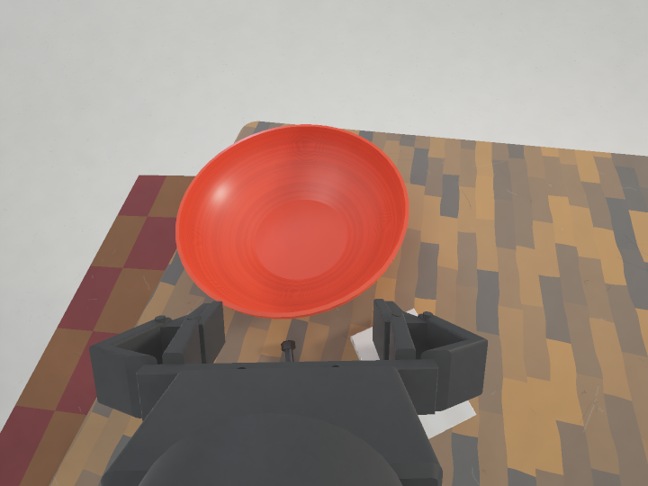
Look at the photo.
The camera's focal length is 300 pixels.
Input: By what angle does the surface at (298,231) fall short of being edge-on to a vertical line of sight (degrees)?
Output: 90
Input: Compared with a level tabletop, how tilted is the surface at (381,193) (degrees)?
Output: 52
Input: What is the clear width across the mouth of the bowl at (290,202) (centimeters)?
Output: 17.4
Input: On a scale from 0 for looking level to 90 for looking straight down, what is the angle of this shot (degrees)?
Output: 60
